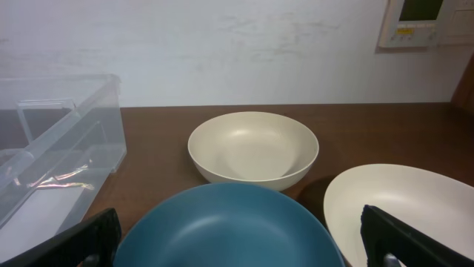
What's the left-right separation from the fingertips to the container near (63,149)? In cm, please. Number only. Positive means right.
-18.0
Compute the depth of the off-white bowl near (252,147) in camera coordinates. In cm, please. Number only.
44.4
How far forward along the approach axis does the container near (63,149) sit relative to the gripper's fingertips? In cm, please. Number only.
14.6
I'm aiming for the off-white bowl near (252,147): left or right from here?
right
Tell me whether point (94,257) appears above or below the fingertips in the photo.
below
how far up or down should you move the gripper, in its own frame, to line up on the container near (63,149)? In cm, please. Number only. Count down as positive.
4.8
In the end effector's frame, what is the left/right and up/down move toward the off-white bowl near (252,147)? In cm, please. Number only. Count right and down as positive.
3.1, 13.9
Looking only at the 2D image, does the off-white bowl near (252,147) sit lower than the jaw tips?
no
